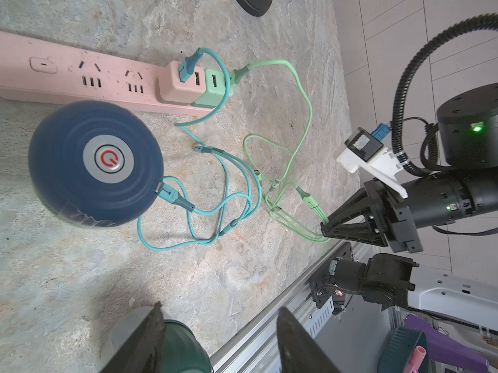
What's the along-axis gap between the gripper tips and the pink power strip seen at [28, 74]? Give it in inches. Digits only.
5
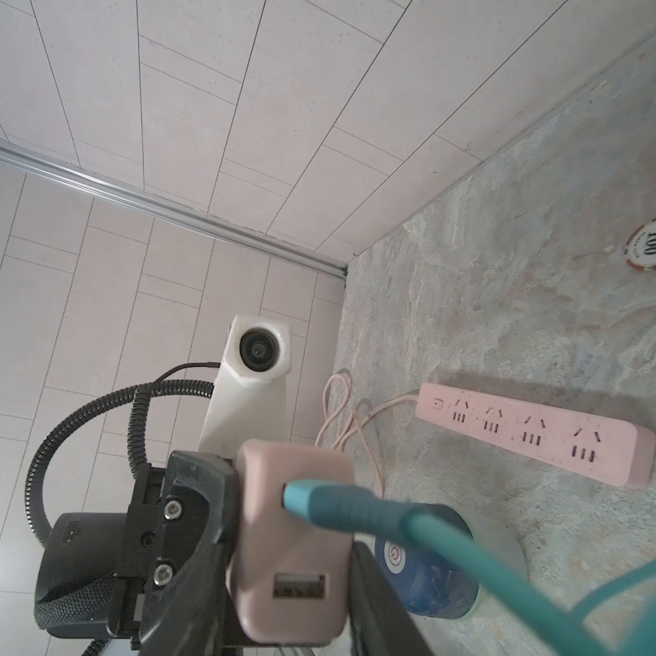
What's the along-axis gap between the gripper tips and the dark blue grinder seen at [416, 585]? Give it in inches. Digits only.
5
